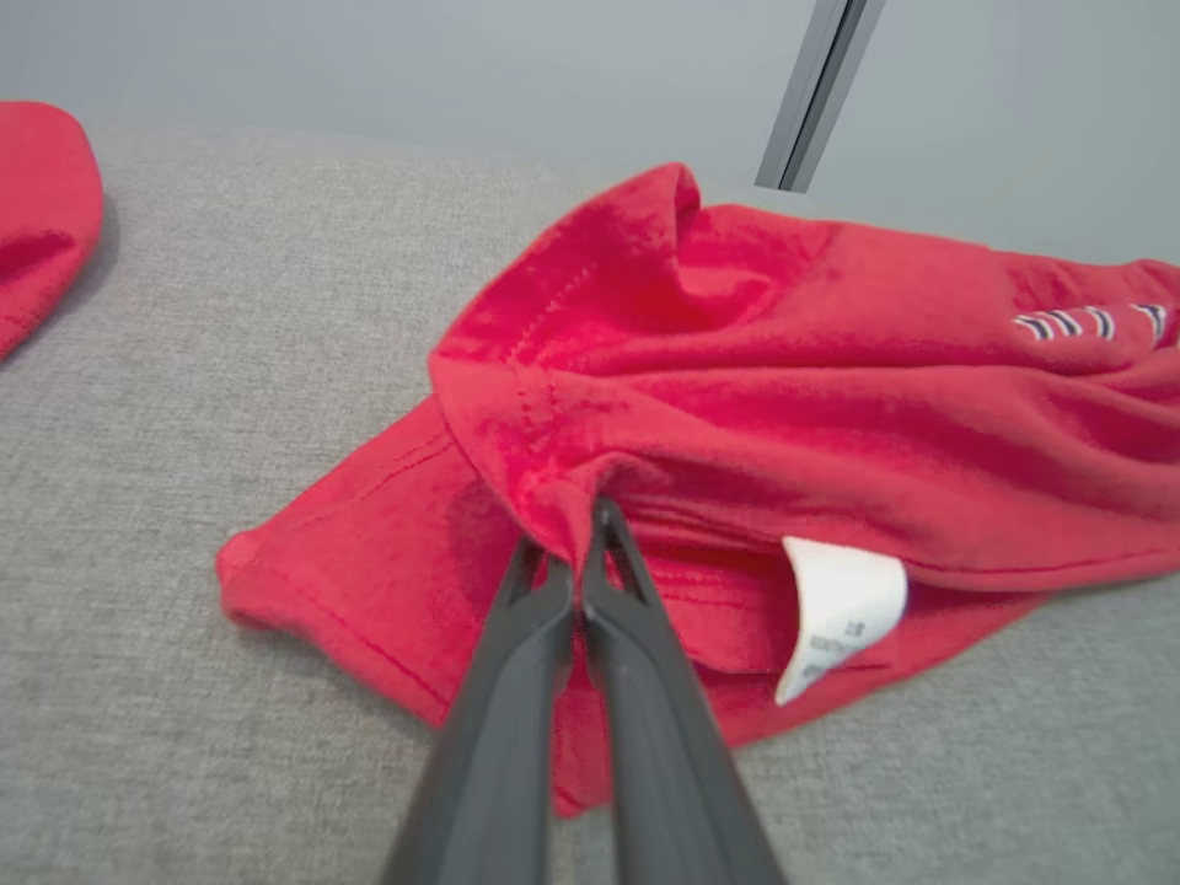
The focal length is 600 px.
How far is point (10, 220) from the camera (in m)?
0.17
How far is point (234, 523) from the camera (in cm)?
13.5
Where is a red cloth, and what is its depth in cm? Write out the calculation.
Pixel: (778, 376)
Edge pixels: (643, 174), (854, 699)
Size in pixels = √((854 - 643)² + (699 - 174)²) = 566 px
Actual size ≈ 12.1 cm
Distance from the camera = focal length × actual size / size in pixels = 600 × 12.1 / 566 = 12.8 cm
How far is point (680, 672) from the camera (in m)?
0.07
